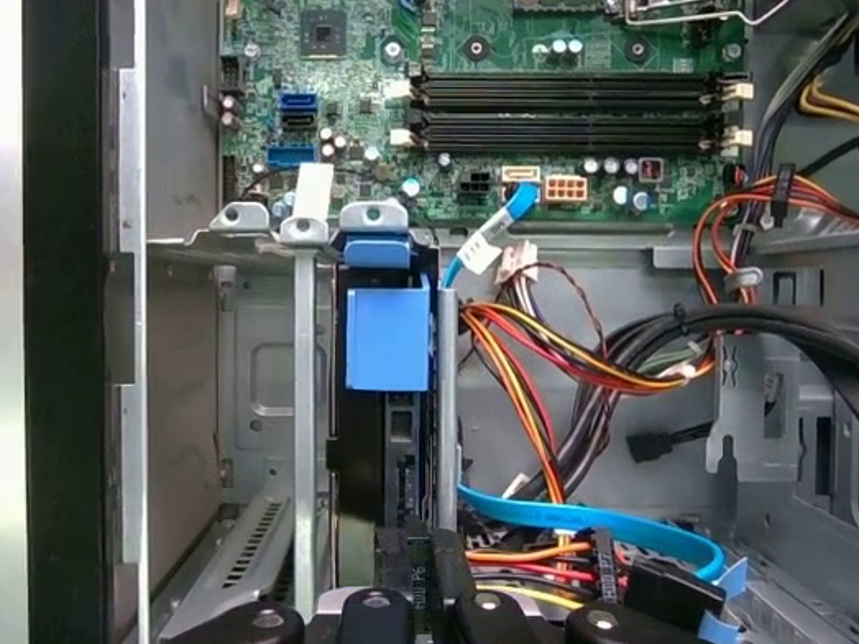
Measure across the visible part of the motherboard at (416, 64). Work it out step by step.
True size ≈ 24.6 cm
Opposite edges: (222, 64), (743, 64)
Size in the image = 743 - 222 = 521 px
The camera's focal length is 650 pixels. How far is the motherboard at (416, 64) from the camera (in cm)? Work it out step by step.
Distance = focal length * true size / size in the image = 650 * 24.6 / 521 = 30.7 cm
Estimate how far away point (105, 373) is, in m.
0.155
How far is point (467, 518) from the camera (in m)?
0.242
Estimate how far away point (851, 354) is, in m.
0.214
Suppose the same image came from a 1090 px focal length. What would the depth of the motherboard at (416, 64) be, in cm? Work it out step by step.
Distance = focal length * true size / size in the image = 1090 * 24.6 / 521 = 51.5 cm
